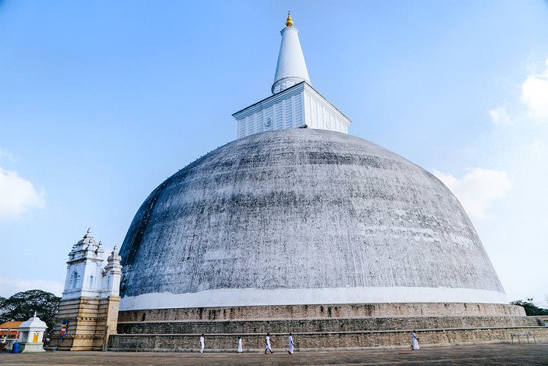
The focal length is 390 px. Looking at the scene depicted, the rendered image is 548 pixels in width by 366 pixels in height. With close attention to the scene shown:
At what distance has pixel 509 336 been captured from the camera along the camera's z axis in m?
18.4

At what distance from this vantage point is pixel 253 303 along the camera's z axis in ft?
59.0

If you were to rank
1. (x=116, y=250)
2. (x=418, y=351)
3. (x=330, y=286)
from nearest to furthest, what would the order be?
(x=418, y=351), (x=330, y=286), (x=116, y=250)

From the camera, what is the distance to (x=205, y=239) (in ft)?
66.8

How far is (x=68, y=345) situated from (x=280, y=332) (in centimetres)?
1098

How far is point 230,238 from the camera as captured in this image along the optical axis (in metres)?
19.9

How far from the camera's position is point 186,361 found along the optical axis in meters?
12.2

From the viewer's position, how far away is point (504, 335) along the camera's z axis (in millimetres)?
18312

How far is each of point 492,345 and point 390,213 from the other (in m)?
7.31

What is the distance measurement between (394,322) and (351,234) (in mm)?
4472

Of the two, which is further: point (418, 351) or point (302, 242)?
point (302, 242)

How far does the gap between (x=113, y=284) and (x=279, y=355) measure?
10631 millimetres

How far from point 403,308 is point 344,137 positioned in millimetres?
12599

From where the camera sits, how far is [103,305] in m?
20.3

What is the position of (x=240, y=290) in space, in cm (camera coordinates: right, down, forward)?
(-157, 500, 1830)

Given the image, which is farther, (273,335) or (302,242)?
(302,242)

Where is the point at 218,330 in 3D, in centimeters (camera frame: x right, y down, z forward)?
(-246, 647, 1733)

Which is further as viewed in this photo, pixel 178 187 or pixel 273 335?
pixel 178 187

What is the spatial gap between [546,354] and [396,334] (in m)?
5.54

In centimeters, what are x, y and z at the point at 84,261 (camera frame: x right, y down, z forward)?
(-1012, 418, 2111)

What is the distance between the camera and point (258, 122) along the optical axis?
3316 centimetres

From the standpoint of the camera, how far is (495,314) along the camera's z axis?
803 inches

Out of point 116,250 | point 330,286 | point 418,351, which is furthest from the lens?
point 116,250
